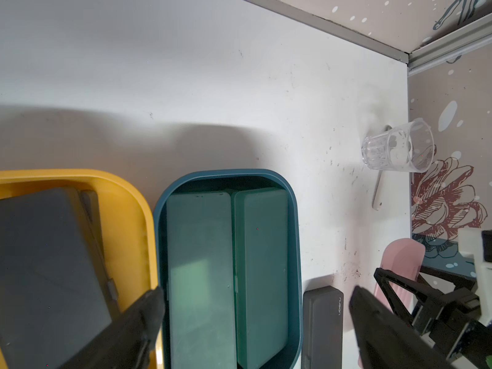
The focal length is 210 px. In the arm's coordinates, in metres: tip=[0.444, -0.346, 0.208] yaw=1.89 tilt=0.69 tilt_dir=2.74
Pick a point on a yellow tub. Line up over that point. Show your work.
Yellow tub: at (124, 228)
Spot straight below the gripper: (194, 236)
Gap right in the image ≈ -0.065 m
Gap up in the image ≈ 0.005 m
Image right, in the arm's axes = (cos(yaw), sin(yaw)) = (cos(1.89), sin(1.89)) = (-0.314, 0.949)
Image up, in the arm's axes = (-sin(yaw), cos(yaw)) = (-0.949, -0.314)
Move = gap right * image right + gap up * image up = -0.065 * (-0.314, 0.949) + 0.005 * (-0.949, -0.314) = (0.016, -0.063) m
Goal = tip + move = (0.444, -0.346) + (0.016, -0.063) = (0.460, -0.409) m
Length of the move = sqrt(0.016^2 + (-0.063)^2) = 0.065 m
Lined up already (within 0.02 m)? 0.065 >= 0.02, so no
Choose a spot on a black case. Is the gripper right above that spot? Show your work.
Black case: at (323, 300)
Spot straight below the gripper: (194, 236)
Gap right in the image ≈ 0.208 m
Gap up in the image ≈ -0.125 m
Image right, in the arm's axes = (cos(yaw), sin(yaw)) = (cos(1.89), sin(1.89)) = (-0.314, 0.949)
Image up, in the arm's axes = (-sin(yaw), cos(yaw)) = (-0.949, -0.314)
Move = gap right * image right + gap up * image up = 0.208 * (-0.314, 0.949) + (-0.125) * (-0.949, -0.314) = (0.053, 0.237) m
Goal = tip + move = (0.444, -0.346) + (0.053, 0.237) = (0.497, -0.109) m
Length of the move = sqrt(0.053^2 + 0.237^2) = 0.243 m
Lined up (within 0.02 m)? 0.243 >= 0.02, so no
